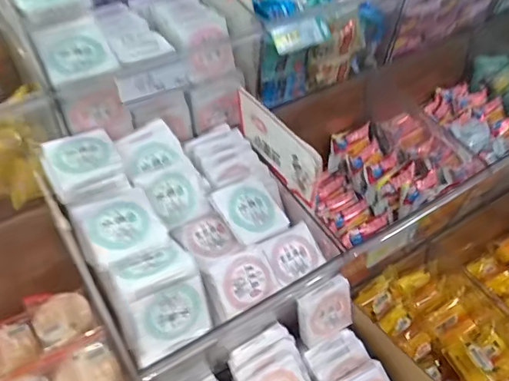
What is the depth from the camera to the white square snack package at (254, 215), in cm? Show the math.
Edge pixels: (230, 184), (268, 238)
True size parallel to the image plane ~ 9.0 cm
Size in the image = sqrt((268 - 230)**2 + (238 - 184)**2) = 66 px
Focal length ~ 470 px
Depth = focal length * true size / size in the image = 470 * 9.0 / 66 = 64.1 cm
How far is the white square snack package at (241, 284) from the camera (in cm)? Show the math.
Edge pixels: (209, 297), (270, 266)
True size parallel to the image plane ~ 8.7 cm
Size in the image = sqrt((270 - 209)**2 + (297 - 266)**2) = 68 px
Depth = focal length * true size / size in the image = 470 * 8.7 / 68 = 60.1 cm
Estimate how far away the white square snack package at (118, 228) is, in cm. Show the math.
Edge pixels: (77, 240), (155, 212)
True size parallel to the image plane ~ 9.7 cm
Size in the image = sqrt((155 - 77)**2 + (240 - 212)**2) = 83 px
Depth = focal length * true size / size in the image = 470 * 9.7 / 83 = 54.9 cm
